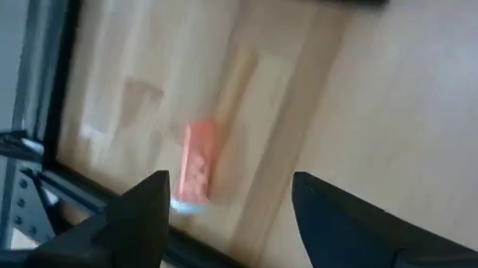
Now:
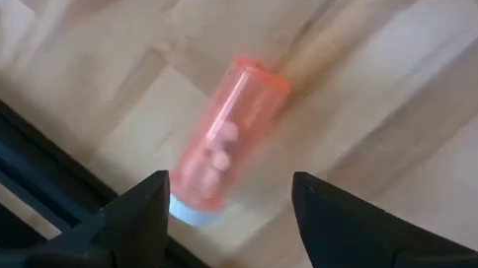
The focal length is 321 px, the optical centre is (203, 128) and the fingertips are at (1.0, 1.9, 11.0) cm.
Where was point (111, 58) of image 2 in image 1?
[139, 144]
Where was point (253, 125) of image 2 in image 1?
[210, 154]
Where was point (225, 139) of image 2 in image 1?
[199, 166]
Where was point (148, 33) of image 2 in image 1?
[151, 125]
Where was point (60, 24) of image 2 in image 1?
[115, 135]
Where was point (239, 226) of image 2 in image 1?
[228, 219]
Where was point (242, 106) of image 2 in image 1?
[201, 145]
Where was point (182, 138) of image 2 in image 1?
[180, 174]
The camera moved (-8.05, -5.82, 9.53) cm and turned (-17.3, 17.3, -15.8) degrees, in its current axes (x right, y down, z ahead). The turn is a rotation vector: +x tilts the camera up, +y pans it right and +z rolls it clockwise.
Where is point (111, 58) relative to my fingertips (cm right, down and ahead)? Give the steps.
In image 1: (139, 144)
Lens distortion: small
Without the rotation = (139, 144) rotated by (17.3, -17.3, 15.8) degrees = (36, 5)
Shift in x = 36 − 111 = -75 px
Pixels from centre = 36 − 203 = -167 px
Depth = (focal length × move right − pixels from centre × move ahead) / shift = (321 × (-8.05) − (-167) × 9.53) / (-75) = (-2584.05 − (-1591.51)) / (-75) = -992.54 / (-75) = 13.2 cm
Right of the camera = (x − centre x) × depth / focal length = (111 − 203) × 13.2 / 321 = -3.8 cm
Down from the camera = (y − centre y) × depth / focal length = (58 − 128) × 13.2 / 321 = -2.9 cm
Offset = (right, down, depth) − fingertips = (-3.8, -2.9, 13.2) − (1.0, 1.9, 11.0) = (-4.8, -4.8, 2.2) cm
Would closing now pinch that exact spot? no
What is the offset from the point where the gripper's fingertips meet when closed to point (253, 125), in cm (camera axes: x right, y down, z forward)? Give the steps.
In image 1: (210, 154)
Lens distortion: small
Without the rotation = (210, 154) rotated by (17.3, -17.3, 15.8) degrees = (116, 42)
Shift in x = 116 − 253 = -137 px
Pixels from centre = 116 − 203 = -87 px
Depth = (focal length × move right − pixels from centre × move ahead) / shift = (321 × (-8.05) − (-87) × 9.53) / (-137) = (-2584.05 − (-829.11)) / (-137) = -1754.94 / (-137) = 12.8 cm
Right of the camera = (x − centre x) × depth / focal length = (253 − 203) × 12.8 / 321 = 2.0 cm
Down from the camera = (y − centre y) × depth / focal length = (125 − 128) × 12.8 / 321 = -0.1 cm
Offset = (right, down, depth) − fingertips = (2.0, -0.1, 12.8) − (1.0, 1.9, 11.0) = (1.0, -2.0, 1.8) cm
Would closing now pinch that exact spot? no
